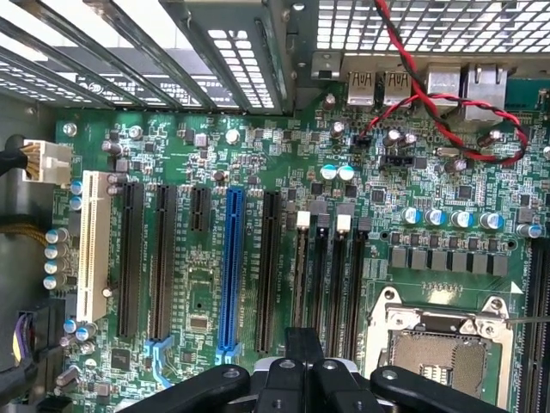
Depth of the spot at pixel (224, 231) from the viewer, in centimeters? about 19 centimeters
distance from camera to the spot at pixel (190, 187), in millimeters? about 198 millimeters
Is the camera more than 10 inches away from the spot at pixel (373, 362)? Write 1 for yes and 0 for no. 0
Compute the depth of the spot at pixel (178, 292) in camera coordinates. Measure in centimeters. about 20 centimeters
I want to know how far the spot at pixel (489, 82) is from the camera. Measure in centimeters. about 15 centimeters
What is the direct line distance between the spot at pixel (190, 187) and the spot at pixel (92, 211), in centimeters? about 6 centimeters
